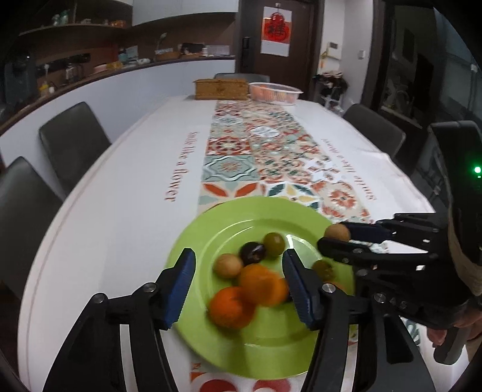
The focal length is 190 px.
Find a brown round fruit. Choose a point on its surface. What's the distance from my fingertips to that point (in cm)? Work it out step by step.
Where the fingertips would meet: at (238, 253), depth ≈ 13.1 cm
Brown round fruit: at (228, 264), depth ≈ 17.3 cm
Forward = object depth - fingertip depth = 17.3 - 13.1 = 4.2 cm
Right of the fingertips ≈ -1.0 cm
Down from the fingertips ≈ 2.3 cm
Total distance = √(forward² + right² + down²) = √(4.2² + (-1.0)² + 2.3²) = 4.9 cm
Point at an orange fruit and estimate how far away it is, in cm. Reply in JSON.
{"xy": [228, 309], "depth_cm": 13.3}
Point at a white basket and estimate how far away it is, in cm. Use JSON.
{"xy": [271, 93], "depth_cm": 72.1}
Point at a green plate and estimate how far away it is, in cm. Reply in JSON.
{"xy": [275, 347], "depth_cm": 12.8}
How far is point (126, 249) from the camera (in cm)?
20.6
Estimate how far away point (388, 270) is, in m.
0.080
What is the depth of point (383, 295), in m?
0.062
